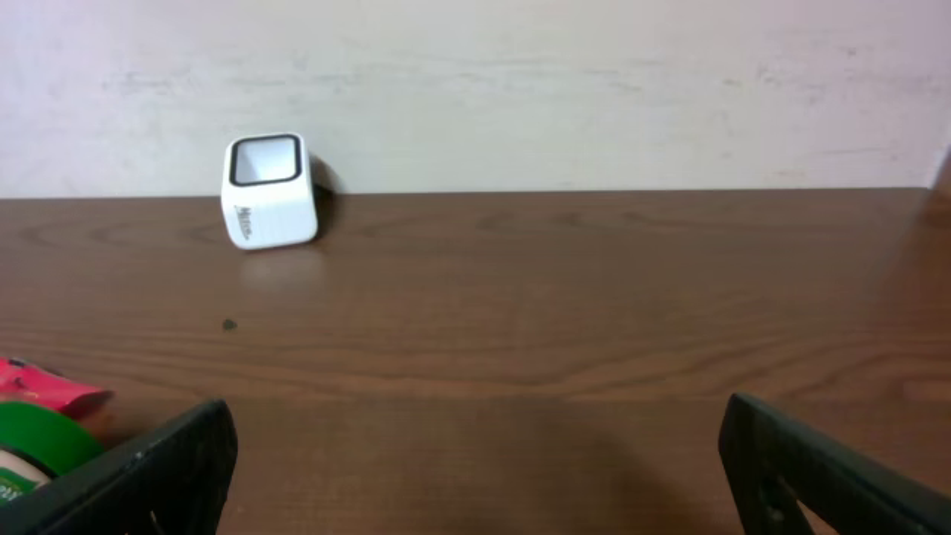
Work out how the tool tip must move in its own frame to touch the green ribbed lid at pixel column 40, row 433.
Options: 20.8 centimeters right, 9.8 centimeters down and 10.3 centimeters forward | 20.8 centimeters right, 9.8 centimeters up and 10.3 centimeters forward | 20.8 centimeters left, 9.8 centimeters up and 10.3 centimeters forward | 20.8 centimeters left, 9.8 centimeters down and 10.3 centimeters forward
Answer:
20.8 centimeters left, 9.8 centimeters down and 10.3 centimeters forward
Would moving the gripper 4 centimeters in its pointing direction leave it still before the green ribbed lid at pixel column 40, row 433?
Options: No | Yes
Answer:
Yes
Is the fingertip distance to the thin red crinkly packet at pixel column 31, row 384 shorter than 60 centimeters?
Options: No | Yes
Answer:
Yes
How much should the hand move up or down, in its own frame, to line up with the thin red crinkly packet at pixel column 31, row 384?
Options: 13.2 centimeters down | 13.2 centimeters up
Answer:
13.2 centimeters down
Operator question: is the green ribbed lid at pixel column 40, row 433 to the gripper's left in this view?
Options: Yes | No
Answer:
Yes
